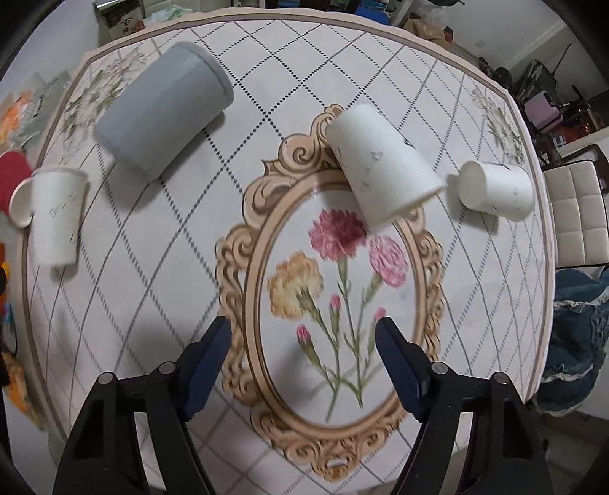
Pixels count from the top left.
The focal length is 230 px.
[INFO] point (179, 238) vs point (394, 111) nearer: point (179, 238)
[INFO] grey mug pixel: (164, 107)
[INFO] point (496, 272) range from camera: 22.8 centimeters
